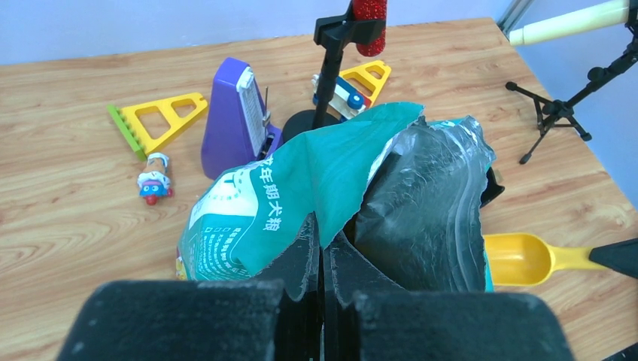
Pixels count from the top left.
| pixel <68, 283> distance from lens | 402 mm |
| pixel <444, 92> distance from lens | 654 mm |
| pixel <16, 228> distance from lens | 421 mm |
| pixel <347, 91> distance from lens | 556 mm |
